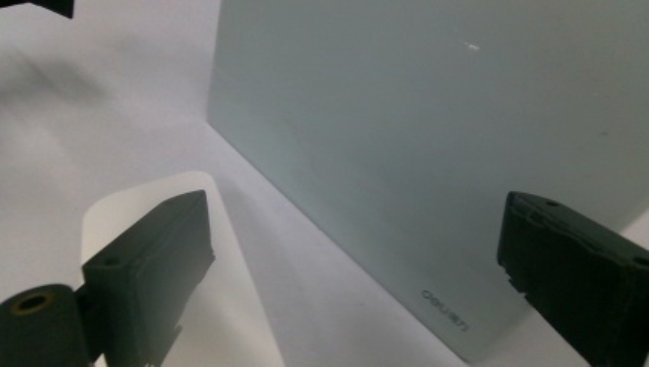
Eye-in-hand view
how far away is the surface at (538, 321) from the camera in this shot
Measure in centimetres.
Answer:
15.3 cm
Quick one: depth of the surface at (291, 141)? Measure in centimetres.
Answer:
18.0 cm
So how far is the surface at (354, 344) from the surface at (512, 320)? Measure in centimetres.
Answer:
6.4 cm
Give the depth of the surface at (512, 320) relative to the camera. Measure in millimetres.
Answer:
122 mm
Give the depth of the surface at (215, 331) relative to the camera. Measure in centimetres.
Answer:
12.6 cm
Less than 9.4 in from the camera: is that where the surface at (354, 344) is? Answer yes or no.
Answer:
Yes
